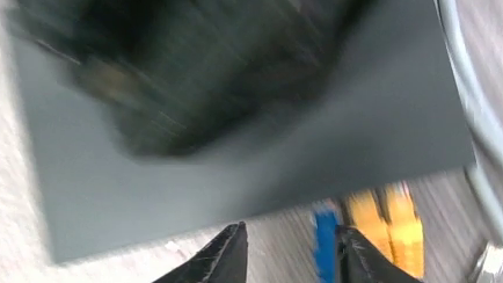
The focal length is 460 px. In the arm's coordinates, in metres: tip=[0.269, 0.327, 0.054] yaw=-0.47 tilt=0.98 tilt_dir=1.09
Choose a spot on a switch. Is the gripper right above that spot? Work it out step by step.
Switch: at (275, 137)
Spot straight below the gripper: (291, 235)
Gap right in the picture ≈ -0.006 m
Gap up in the picture ≈ 0.035 m
Picture right, in the arm's axes = (cos(yaw), sin(yaw)) = (cos(-0.47), sin(-0.47)) = (0.892, -0.453)
Picture up, in the arm's axes = (-sin(yaw), cos(yaw)) = (0.453, 0.892)
Move = gap right × picture right + gap up × picture up = -0.006 × (0.892, -0.453) + 0.035 × (0.453, 0.892) = (0.011, 0.034) m
Target = tip + move = (0.269, 0.327) + (0.011, 0.034) = (0.280, 0.361) m
Length of the move = √(0.011² + 0.034²) = 0.036 m
Lined up (within 0.02 m)? 0.036 ≥ 0.02, so no
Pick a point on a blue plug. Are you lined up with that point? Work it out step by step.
Blue plug: at (327, 241)
Spot straight below the gripper: (291, 235)
Gap right in the picture ≈ 0.013 m
Gap up in the picture ≈ -0.002 m
Picture right, in the arm's axes = (cos(yaw), sin(yaw)) = (cos(-0.47), sin(-0.47)) = (0.892, -0.453)
Picture up, in the arm's axes = (-sin(yaw), cos(yaw)) = (0.453, 0.892)
Move = gap right × picture right + gap up × picture up = 0.013 × (0.892, -0.453) + (-0.002) × (0.453, 0.892) = (0.011, -0.008) m
Target = tip + move = (0.269, 0.327) + (0.011, -0.008) = (0.280, 0.319) m
Length of the move = √(0.011² + (-0.008)²) = 0.014 m
Lined up (within 0.02 m)? 0.014 < 0.02, so yes
